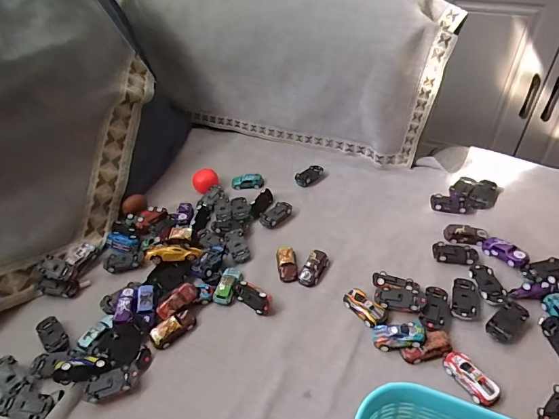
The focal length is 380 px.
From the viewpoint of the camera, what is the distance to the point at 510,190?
27.37 inches

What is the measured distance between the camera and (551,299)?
508mm

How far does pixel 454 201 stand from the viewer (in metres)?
0.67

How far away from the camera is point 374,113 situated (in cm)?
74.2

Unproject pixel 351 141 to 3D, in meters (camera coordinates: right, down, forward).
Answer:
(0.154, -0.147, 0.818)

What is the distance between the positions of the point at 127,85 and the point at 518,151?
1.17 m

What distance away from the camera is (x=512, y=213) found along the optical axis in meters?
0.65

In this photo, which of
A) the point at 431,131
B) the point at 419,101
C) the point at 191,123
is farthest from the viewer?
the point at 431,131

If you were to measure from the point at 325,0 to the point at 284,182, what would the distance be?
0.35m

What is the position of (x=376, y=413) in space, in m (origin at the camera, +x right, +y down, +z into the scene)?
(0.082, 0.173, 0.323)

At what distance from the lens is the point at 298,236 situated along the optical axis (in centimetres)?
65.7

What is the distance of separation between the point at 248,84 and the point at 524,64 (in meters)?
0.82

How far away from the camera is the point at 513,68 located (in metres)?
1.11

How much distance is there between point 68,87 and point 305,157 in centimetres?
48.1

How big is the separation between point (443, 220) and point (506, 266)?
0.12m

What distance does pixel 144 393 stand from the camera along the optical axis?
0.47 m

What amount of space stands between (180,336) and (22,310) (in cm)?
27.0

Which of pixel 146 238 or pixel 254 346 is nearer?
pixel 254 346

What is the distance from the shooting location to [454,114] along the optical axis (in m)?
1.26

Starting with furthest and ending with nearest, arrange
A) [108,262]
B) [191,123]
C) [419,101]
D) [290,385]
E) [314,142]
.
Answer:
1. [191,123]
2. [314,142]
3. [419,101]
4. [108,262]
5. [290,385]

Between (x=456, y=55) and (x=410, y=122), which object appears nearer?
(x=410, y=122)

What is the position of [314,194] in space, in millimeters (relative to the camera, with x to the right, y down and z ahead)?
(68, -30, 738)

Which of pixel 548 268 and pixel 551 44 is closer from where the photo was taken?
pixel 548 268
